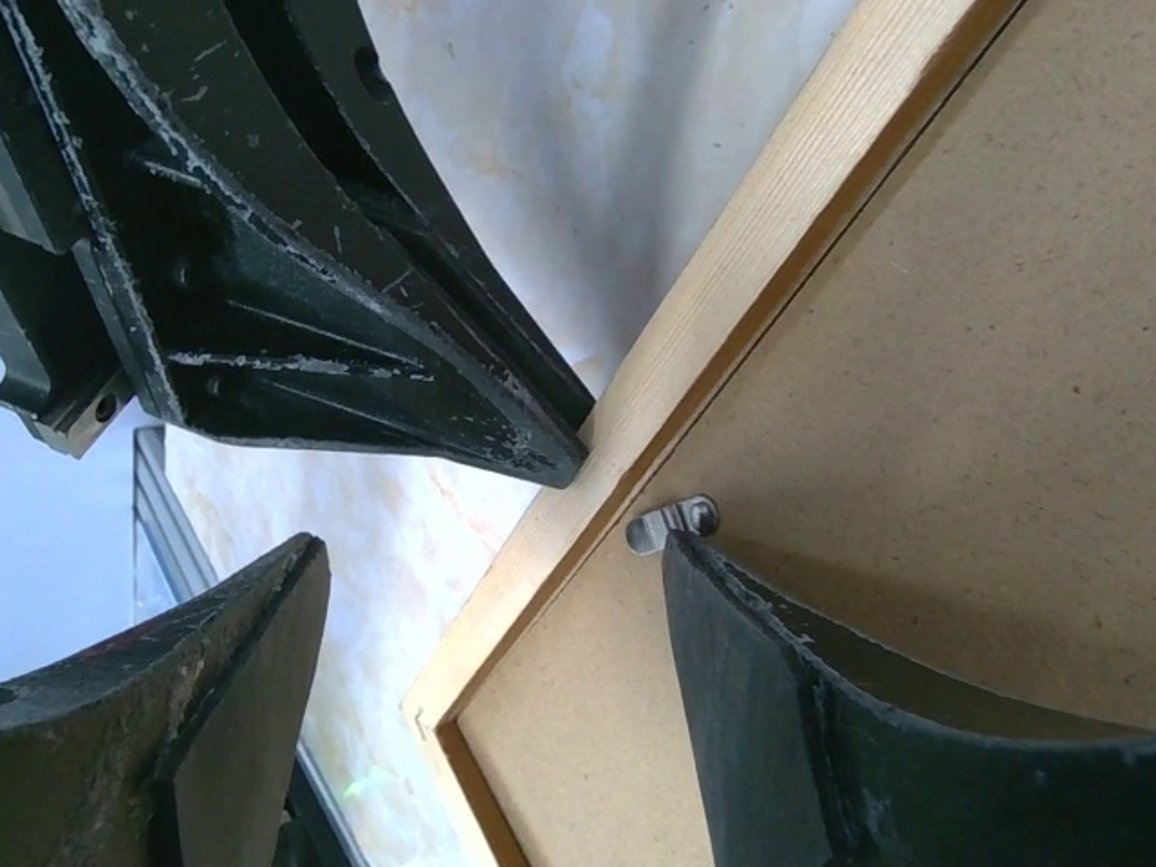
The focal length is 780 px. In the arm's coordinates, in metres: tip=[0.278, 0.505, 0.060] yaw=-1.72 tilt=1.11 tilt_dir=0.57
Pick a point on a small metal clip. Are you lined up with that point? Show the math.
Small metal clip: pixel (689, 515)
Spot straight below the gripper: (608, 524)
Gap right in the picture ≈ 0.023 m
Gap up in the picture ≈ 0.007 m
Picture right, in the arm's axes = (cos(yaw), sin(yaw)) = (cos(-1.72), sin(-1.72)) = (-0.149, -0.989)
Picture up, in the arm's axes = (-sin(yaw), cos(yaw)) = (0.989, -0.149)
Move = gap right × picture right + gap up × picture up = 0.023 × (-0.149, -0.989) + 0.007 × (0.989, -0.149) = (0.003, -0.024) m
New position = tip + move = (0.278, 0.505) + (0.003, -0.024) = (0.281, 0.481) m
Distance to move = √(0.003² + (-0.024)²) = 0.024 m
Lined up (within 0.02 m)? 0.024 ≥ 0.02, so no
